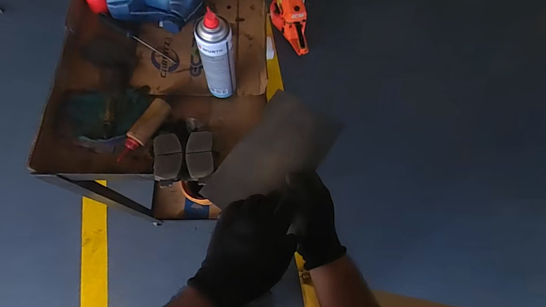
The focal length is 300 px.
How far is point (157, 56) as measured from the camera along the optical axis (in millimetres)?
749

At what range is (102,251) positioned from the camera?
53.38 inches

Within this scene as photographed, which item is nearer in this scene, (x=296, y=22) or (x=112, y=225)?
(x=112, y=225)

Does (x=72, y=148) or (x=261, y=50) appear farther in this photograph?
(x=261, y=50)

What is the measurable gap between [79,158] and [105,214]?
88.5cm

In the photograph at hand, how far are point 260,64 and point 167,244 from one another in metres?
1.01

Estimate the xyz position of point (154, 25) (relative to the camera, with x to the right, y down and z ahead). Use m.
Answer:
(-0.307, -0.332, 0.781)

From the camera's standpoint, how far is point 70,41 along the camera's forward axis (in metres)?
0.69

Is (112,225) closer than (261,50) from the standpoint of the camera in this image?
No

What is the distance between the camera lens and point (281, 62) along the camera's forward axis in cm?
193.2

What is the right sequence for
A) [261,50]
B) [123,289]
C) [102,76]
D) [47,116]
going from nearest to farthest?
[47,116], [102,76], [261,50], [123,289]

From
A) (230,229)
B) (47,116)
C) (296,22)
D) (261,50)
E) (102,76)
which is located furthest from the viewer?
(296,22)

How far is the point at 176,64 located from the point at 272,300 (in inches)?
40.03

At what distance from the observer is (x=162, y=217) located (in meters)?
1.40

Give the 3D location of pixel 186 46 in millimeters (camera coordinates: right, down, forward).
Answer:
(-219, -271, 764)

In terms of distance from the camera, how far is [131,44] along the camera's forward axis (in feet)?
2.44

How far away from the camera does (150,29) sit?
2.545 ft

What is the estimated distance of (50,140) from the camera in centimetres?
61.2

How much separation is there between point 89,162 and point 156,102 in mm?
187

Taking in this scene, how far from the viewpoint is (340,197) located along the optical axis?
7.476ft

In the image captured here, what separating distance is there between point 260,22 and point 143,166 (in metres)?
0.48

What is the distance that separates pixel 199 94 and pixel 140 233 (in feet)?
3.06

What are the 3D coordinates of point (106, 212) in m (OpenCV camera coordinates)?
(-0.773, 0.275, 1.396)
